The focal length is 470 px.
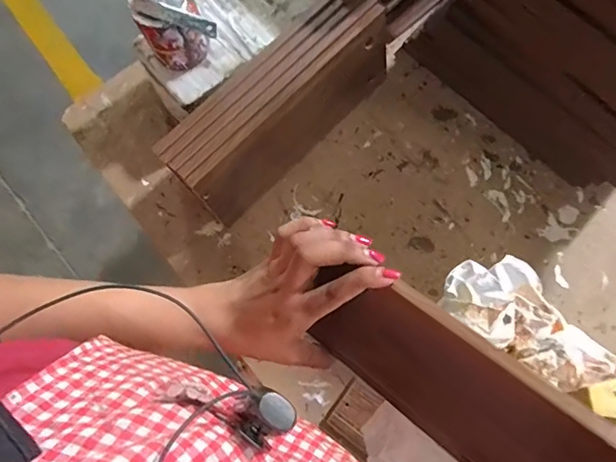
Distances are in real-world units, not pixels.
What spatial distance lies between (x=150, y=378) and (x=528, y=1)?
50.4cm

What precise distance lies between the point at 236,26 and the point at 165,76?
0.329 feet

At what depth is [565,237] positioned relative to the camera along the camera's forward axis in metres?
0.595

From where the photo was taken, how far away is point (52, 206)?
160.8 cm

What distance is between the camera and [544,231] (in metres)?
0.596

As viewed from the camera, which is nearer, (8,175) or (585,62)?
(585,62)

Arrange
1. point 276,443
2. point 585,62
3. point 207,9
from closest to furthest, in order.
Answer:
point 276,443 < point 585,62 < point 207,9

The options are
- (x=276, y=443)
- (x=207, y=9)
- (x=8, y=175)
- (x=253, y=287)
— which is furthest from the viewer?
(x=8, y=175)

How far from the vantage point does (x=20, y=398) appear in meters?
0.224

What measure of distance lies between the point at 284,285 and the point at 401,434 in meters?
0.157

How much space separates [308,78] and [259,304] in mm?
277

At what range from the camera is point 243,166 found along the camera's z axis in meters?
0.524

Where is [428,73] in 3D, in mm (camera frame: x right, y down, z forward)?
(165, -215, 645)

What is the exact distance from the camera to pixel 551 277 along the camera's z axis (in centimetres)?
58.1

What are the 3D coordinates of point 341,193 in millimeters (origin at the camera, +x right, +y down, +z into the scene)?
(43, -49, 606)

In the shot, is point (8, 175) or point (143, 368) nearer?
point (143, 368)

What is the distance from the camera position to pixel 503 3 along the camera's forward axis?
50.7cm

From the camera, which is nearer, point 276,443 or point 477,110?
point 276,443

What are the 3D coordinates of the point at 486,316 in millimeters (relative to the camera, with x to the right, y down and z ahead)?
(131, 63, 339)

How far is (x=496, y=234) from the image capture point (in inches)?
23.43

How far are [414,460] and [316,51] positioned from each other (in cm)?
42.3

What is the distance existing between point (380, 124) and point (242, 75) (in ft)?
0.685

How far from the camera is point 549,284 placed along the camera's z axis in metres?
0.581
